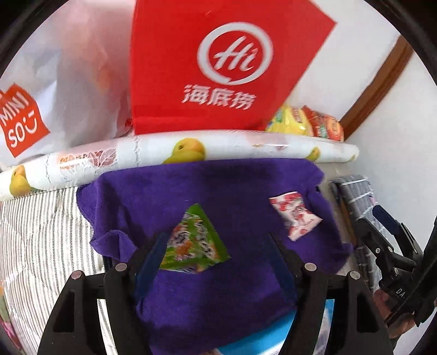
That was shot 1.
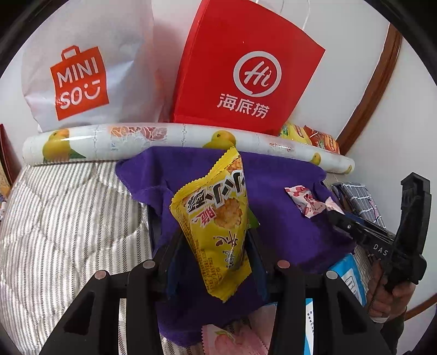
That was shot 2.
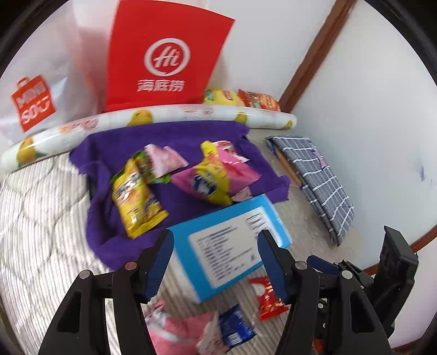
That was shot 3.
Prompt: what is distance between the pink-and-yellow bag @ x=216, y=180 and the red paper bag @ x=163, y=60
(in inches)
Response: 9.7 in

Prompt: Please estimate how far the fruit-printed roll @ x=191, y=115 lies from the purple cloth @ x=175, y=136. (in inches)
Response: 2.3 in

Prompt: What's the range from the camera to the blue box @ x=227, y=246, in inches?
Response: 7.1 in

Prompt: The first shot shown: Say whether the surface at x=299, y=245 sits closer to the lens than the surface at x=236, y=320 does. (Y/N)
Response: N

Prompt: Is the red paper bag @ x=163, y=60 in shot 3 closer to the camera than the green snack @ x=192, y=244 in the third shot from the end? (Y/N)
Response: N

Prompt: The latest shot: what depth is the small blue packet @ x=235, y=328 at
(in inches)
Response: 6.2 in

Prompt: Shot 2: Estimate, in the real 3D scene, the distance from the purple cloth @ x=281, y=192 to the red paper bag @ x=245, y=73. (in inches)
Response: 8.1 in

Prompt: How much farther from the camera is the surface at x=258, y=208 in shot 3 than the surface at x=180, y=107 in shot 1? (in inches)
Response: 1.2 in

